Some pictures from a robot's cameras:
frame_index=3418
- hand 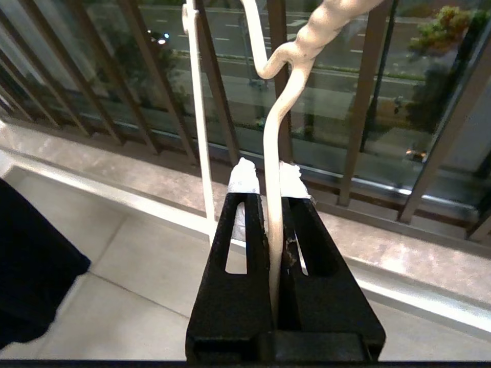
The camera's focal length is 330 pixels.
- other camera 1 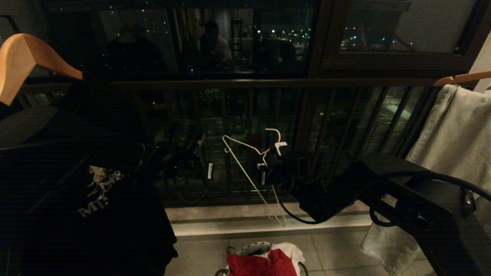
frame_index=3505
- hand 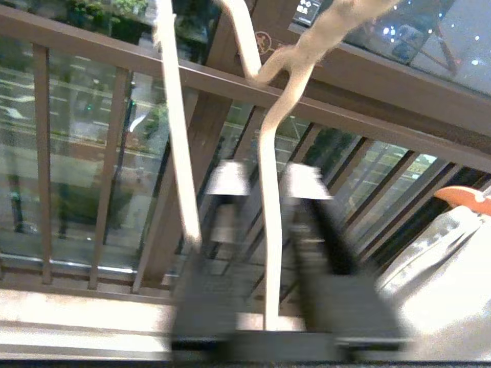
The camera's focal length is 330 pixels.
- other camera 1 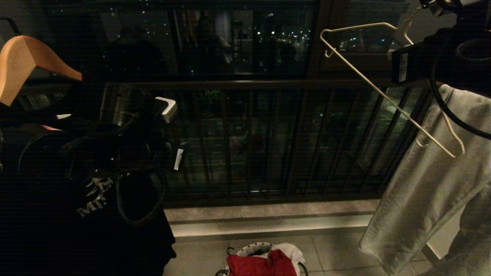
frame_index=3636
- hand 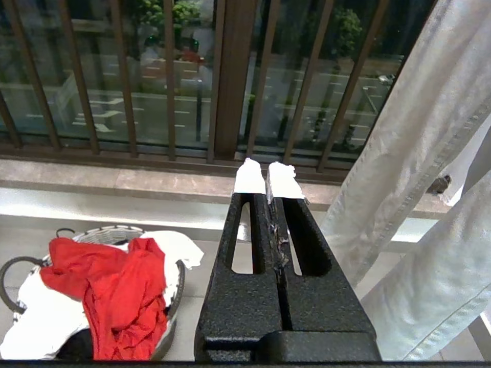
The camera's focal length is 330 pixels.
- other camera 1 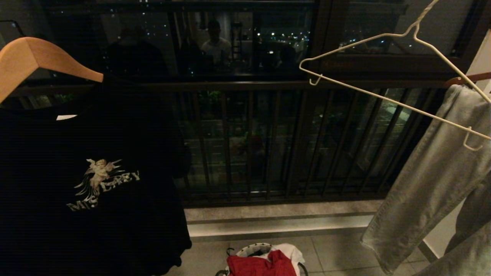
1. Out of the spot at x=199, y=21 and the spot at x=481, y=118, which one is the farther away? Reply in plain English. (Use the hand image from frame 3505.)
The spot at x=481, y=118.
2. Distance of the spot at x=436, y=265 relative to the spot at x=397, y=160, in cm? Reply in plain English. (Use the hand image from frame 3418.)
It's about 24.6 cm.
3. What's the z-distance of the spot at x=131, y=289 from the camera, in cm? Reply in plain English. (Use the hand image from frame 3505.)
The camera is 105.1 cm from the spot at x=131, y=289.
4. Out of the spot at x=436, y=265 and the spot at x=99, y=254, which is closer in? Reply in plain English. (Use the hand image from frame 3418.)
The spot at x=436, y=265, it seems.
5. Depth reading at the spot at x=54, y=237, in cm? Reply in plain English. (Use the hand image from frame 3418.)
It's roughly 52.4 cm from the lens.
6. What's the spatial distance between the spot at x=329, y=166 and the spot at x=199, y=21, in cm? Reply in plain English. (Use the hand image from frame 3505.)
43.1 cm
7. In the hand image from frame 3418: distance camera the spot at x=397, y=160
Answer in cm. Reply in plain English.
It's 66.0 cm away.
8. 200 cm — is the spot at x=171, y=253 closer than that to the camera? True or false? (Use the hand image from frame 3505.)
True.
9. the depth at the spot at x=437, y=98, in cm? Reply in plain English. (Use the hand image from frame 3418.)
The camera is 49.7 cm from the spot at x=437, y=98.
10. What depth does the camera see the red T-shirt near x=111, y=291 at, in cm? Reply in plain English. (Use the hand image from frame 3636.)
Depth: 69.4 cm.
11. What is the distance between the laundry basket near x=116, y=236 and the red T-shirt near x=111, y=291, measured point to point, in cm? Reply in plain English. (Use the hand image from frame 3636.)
approx 12.6 cm
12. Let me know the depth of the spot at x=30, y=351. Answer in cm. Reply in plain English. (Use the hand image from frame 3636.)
Approximately 65.1 cm.
